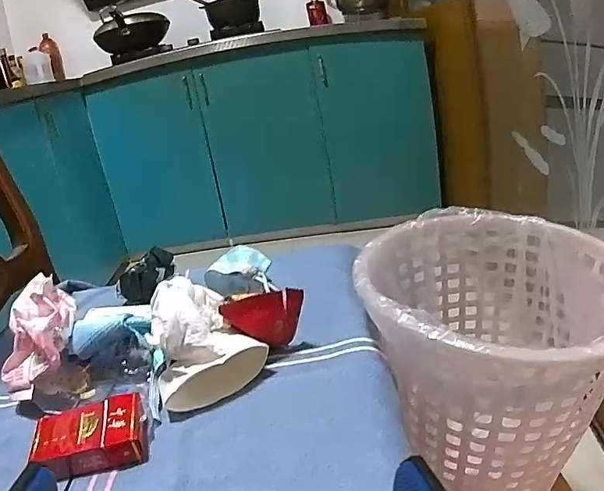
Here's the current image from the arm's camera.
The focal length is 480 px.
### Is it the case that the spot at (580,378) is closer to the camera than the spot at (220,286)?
Yes

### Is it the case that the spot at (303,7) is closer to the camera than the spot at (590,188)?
No

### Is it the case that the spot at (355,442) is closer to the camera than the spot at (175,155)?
Yes

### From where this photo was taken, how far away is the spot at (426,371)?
~34.8 cm

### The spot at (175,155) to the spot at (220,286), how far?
~134.9 cm

